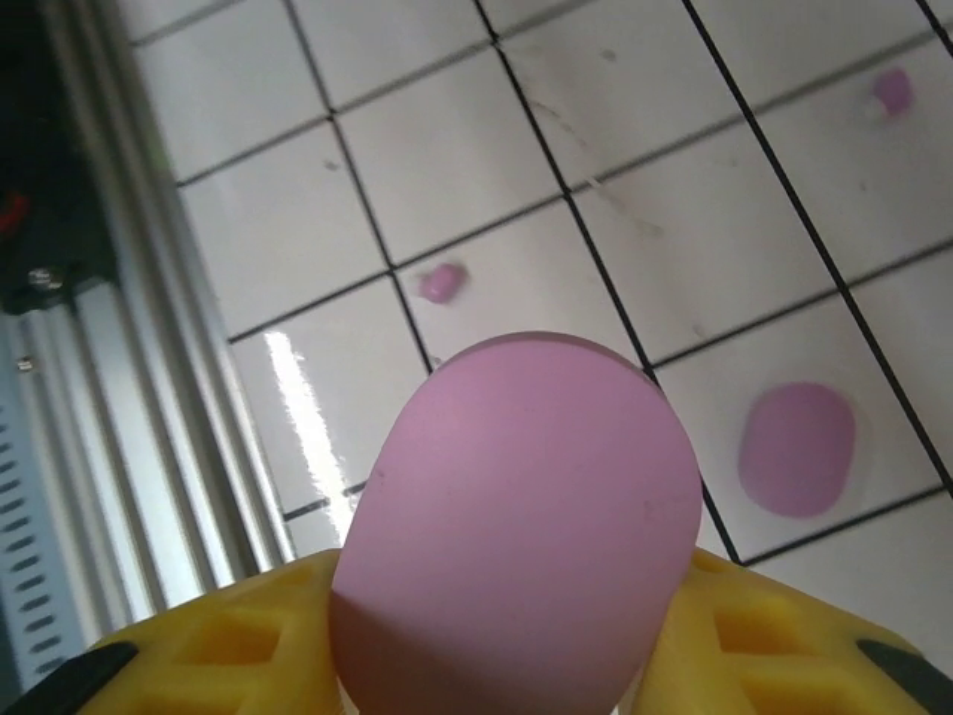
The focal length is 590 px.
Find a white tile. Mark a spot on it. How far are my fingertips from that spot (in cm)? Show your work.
Where the fingertips would meet: at (489, 580), depth ≈ 9.3 cm
White tile: at (219, 103), depth ≈ 34.2 cm
Forward = object depth − fingertip depth = 34.2 − 9.3 = 24.9 cm
Right of the fingertips ≈ -15.2 cm
Down from the fingertips ≈ -18.7 cm
Total distance = √(forward² + right² + down²) = √(24.9² + (-15.2)² + (-18.7)²) = 34.7 cm
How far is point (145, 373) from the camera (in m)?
0.32
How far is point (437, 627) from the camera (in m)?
0.07
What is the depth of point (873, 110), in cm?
28.8
